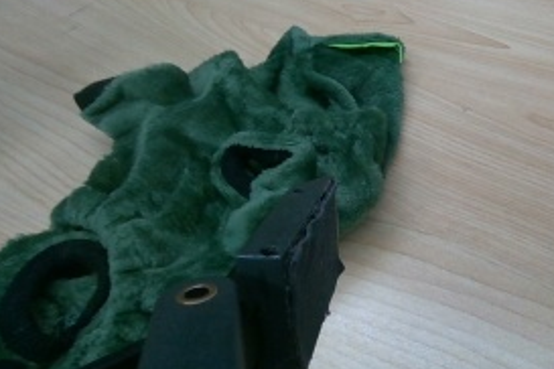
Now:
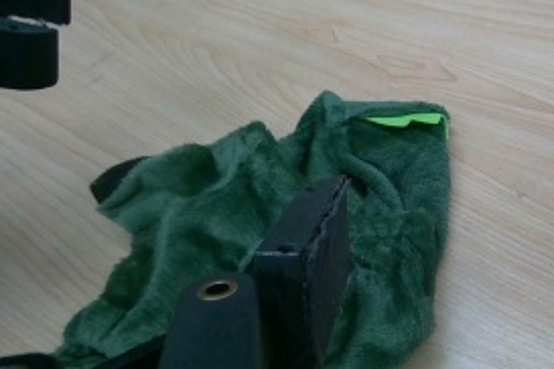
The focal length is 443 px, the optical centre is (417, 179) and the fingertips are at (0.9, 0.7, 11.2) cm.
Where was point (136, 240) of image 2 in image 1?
[117, 143]
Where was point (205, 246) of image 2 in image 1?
[182, 144]
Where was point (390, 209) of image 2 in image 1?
[347, 110]
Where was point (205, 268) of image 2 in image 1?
[182, 161]
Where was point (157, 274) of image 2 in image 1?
[137, 163]
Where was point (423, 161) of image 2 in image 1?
[378, 77]
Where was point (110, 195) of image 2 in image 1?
[93, 102]
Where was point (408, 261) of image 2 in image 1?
[361, 140]
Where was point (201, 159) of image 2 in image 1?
[178, 76]
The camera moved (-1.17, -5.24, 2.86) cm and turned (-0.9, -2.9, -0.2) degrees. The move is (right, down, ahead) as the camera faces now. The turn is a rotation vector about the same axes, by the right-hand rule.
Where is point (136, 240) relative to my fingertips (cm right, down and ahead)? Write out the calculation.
Match in image 1: (117, 143)
Lens distortion: small
With the camera's turn undone = (117, 143) rotated by (0.9, 2.9, 0.2) degrees = (148, 136)
Shift in y = 136 − 240 = -104 px
Pixels from centre = 136 − 179 = -43 px
Depth = (focal length × move down − pixels from centre × move ahead) ÷ shift = (443 × (-5.24) − (-43) × 2.86) ÷ (-104) = (-2321.32 − (-122.98)) ÷ (-104) = -2198.34 ÷ (-104) = 21.1 cm
Right of the camera ≈ -13.5 cm
Down from the camera ≈ 2.9 cm
Offset = (right, down, depth) − fingertips = (-13.5, 2.9, 21.1) − (0.9, 0.7, 11.2) = (-14.4, 2.2, 9.9) cm
Would the fingertips close on that exact spot? no
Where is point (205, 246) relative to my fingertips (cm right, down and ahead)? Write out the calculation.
Match in image 1: (182, 144)
Lens distortion: small
With the camera's turn undone = (182, 144) rotated by (0.9, 2.9, 0.2) degrees = (210, 137)
Shift in y = 137 − 246 = -109 px
Pixels from centre = 137 − 179 = -42 px
Depth = (focal length × move down − pixels from centre × move ahead) ÷ shift = (443 × (-5.24) − (-42) × 2.86) ÷ (-109) = (-2321.32 − (-120.12)) ÷ (-109) = -2201.2 ÷ (-109) = 20.2 cm
Right of the camera = (x − centre x) × depth ÷ focal length = (205 − 417) × 20.2 ÷ 443 = -9.7 cm
Down from the camera = (y − centre y) × depth ÷ focal length = (246 − 179) × 20.2 ÷ 443 = 3.1 cm
Offset = (right, down, depth) − fingertips = (-9.7, 3.1, 20.2) − (0.9, 0.7, 11.2) = (-10.6, 2.4, 9.0) cm
Would the fingertips close on that exact spot? no
